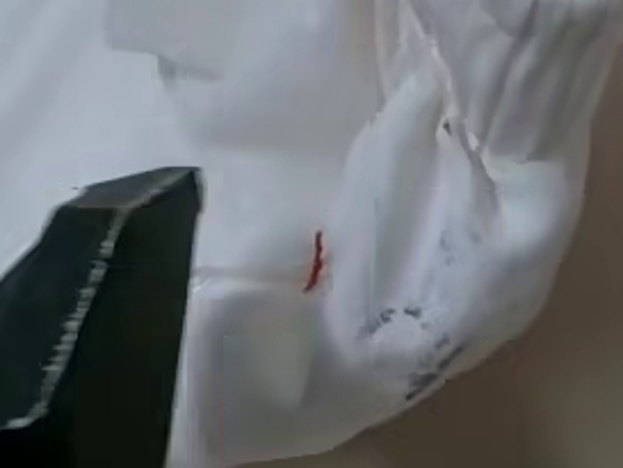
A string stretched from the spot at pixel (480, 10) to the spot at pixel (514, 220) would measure two centimetres.
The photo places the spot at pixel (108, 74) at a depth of eighteen centimetres.
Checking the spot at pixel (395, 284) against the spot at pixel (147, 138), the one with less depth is the spot at pixel (395, 284).
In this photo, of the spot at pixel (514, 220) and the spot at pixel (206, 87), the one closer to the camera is the spot at pixel (514, 220).
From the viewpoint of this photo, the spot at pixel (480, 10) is eight centimetres away.
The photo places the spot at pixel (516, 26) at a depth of eight centimetres.
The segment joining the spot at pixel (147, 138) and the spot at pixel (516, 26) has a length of ten centimetres.
